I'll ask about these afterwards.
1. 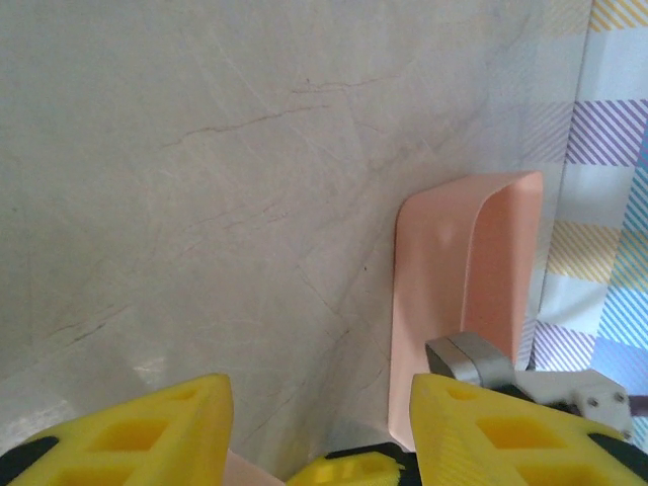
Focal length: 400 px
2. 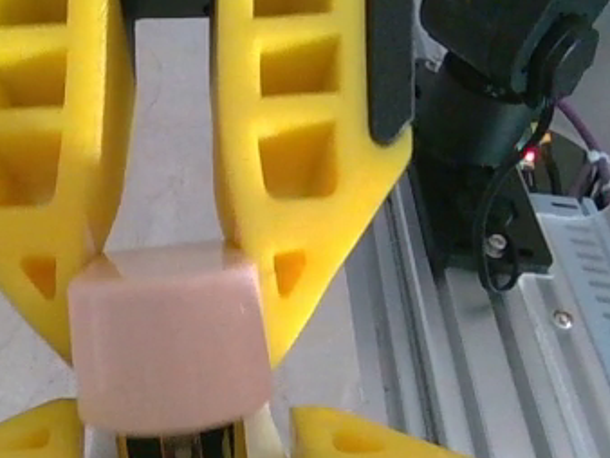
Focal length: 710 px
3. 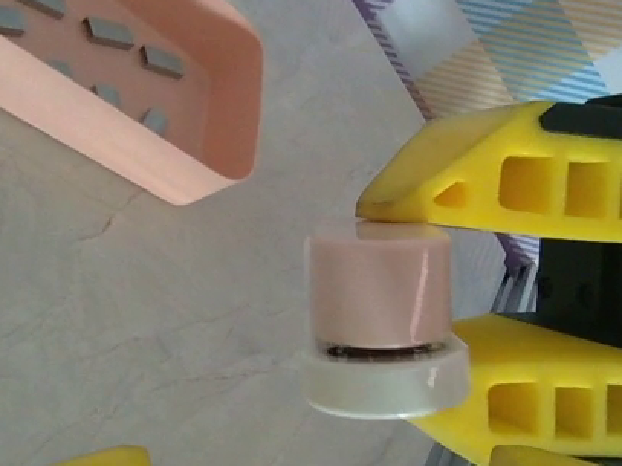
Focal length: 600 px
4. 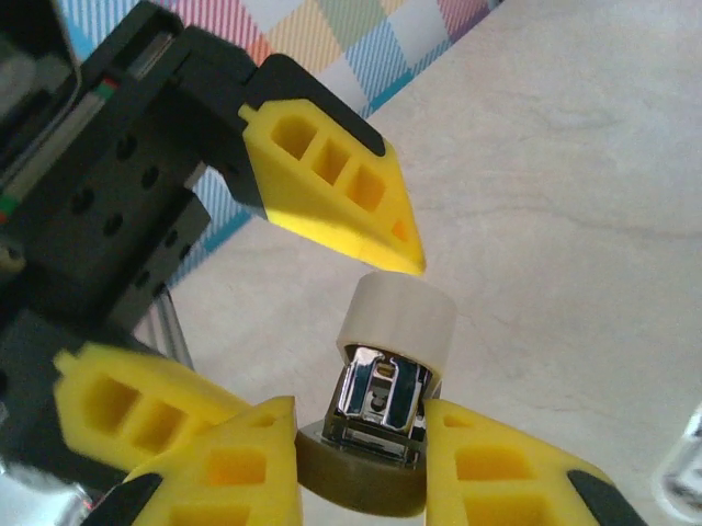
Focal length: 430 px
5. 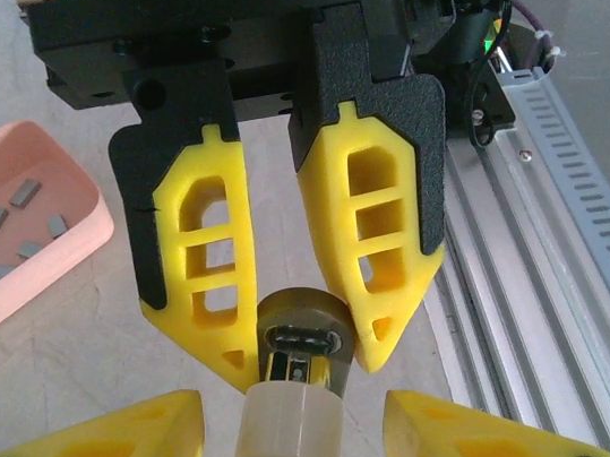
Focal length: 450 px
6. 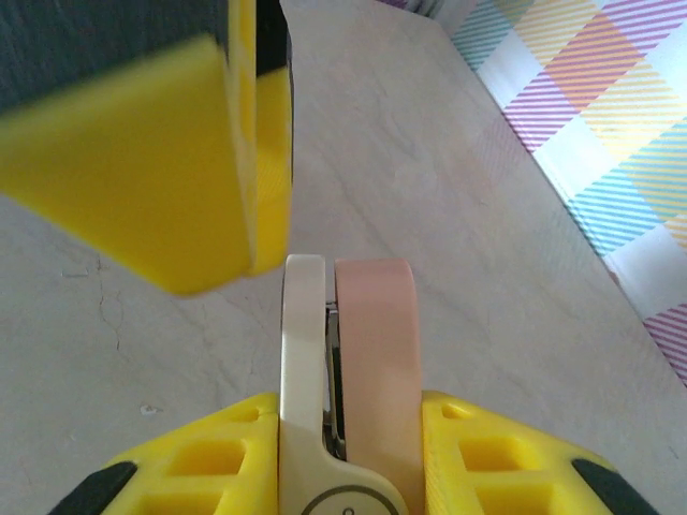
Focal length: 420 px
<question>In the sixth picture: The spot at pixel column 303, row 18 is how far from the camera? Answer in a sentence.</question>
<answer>From the lens, the spot at pixel column 303, row 18 is about 20.1 inches away.</answer>
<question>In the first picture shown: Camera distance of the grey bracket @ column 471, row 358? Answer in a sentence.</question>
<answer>From the look of it, the grey bracket @ column 471, row 358 is 6.1 inches from the camera.</answer>
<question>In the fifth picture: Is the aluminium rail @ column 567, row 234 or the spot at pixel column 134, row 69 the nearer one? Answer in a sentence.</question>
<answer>Comparing the aluminium rail @ column 567, row 234 with the spot at pixel column 134, row 69, the nearer to the camera is the spot at pixel column 134, row 69.</answer>
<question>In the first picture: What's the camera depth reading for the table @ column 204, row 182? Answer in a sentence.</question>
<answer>The depth at the table @ column 204, row 182 is 4.9 inches.</answer>
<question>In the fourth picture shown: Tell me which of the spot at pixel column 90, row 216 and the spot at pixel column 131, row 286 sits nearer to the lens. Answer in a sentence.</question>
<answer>Between the spot at pixel column 90, row 216 and the spot at pixel column 131, row 286, the one closer to the camera is the spot at pixel column 90, row 216.</answer>
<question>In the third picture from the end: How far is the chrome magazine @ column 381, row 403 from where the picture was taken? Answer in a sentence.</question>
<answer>From the look of it, the chrome magazine @ column 381, row 403 is 3.2 inches from the camera.</answer>
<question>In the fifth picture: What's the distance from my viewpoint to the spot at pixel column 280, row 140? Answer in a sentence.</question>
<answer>The camera's distance to the spot at pixel column 280, row 140 comes out to 15.6 inches.</answer>
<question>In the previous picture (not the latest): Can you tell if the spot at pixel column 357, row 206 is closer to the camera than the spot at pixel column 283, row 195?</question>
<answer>yes</answer>
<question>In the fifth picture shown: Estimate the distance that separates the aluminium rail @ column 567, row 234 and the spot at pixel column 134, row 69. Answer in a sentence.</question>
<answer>Measured in 3D, the distance from the aluminium rail @ column 567, row 234 to the spot at pixel column 134, row 69 is 13.3 inches.</answer>
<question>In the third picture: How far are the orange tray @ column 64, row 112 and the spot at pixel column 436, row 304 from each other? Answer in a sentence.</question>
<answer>The estimated distance from the spot at pixel column 436, row 304 to the orange tray @ column 64, row 112 is 8.7 inches.</answer>
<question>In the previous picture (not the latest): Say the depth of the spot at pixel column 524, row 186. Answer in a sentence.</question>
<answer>The camera's distance to the spot at pixel column 524, row 186 comes out to 14.2 inches.</answer>
